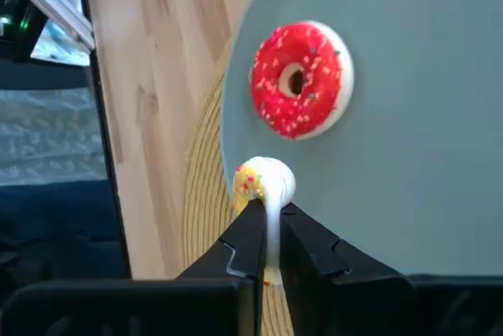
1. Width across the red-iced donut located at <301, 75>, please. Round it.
~5 centimeters
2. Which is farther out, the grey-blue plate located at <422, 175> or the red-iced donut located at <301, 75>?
The red-iced donut
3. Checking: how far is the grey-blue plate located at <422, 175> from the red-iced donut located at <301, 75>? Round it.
~6 centimeters
